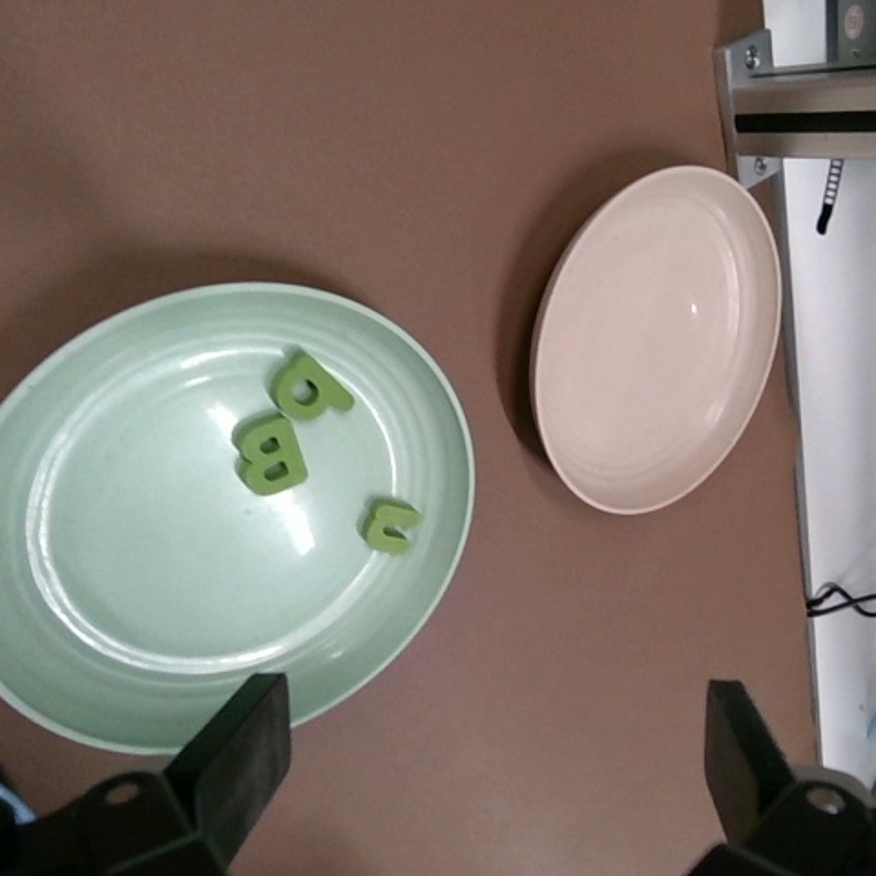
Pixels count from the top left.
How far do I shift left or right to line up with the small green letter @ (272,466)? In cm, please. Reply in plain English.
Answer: The TCP must translate sideways to align with the small green letter @ (272,466), by 10.4 cm left.
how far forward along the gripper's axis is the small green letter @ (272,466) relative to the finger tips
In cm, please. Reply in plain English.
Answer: The along-axis distance from the fingertips to the small green letter @ (272,466) works out to 13.6 cm.
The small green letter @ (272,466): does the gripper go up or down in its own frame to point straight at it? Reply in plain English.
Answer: To aim directly at the small green letter @ (272,466), the end effector must shift, in its own frame, up.
